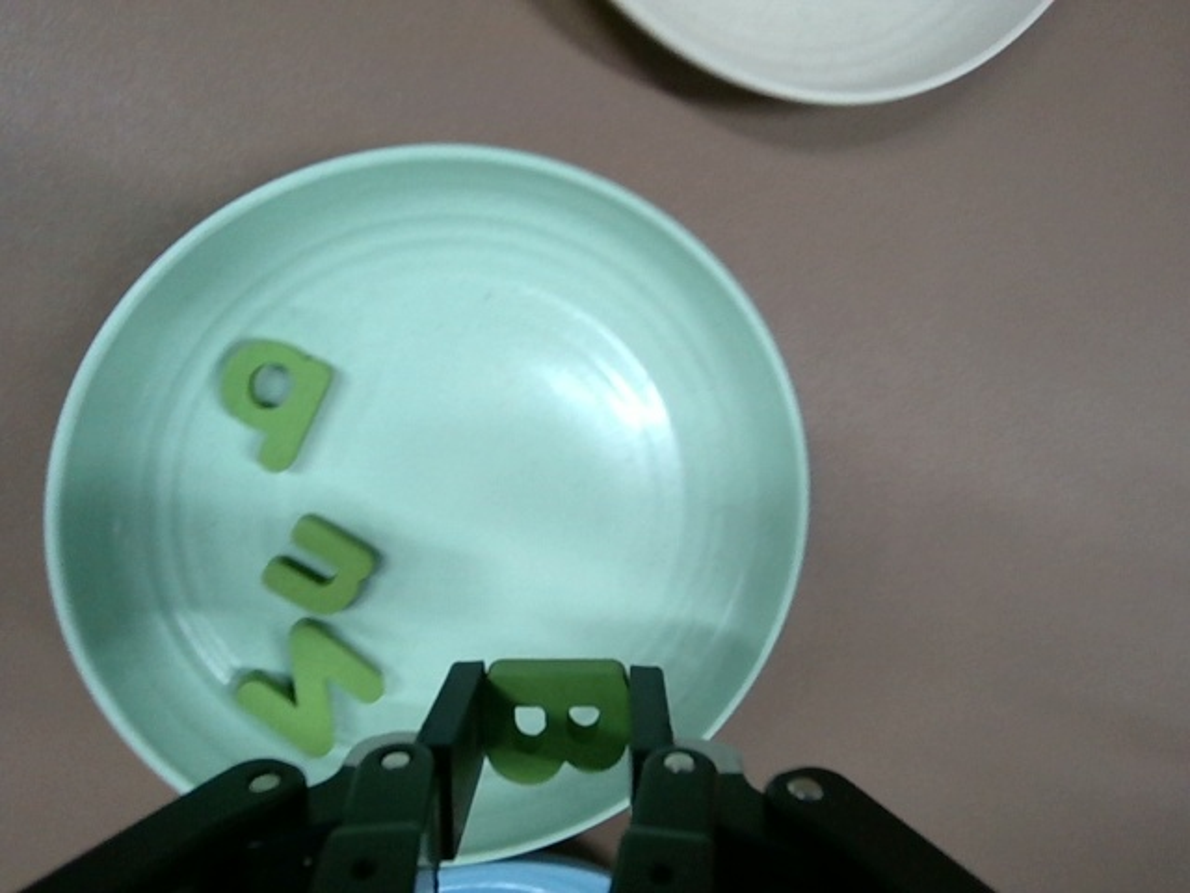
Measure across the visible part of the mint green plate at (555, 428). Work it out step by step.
True size ≈ 19.0 cm
Opposite edges: (46, 498), (797, 414)
Apparent size = sqrt((797 - 46)^2 + (498 - 414)^2) = 756 px
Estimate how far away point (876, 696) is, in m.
0.271
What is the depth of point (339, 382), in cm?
19.7
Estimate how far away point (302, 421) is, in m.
0.190
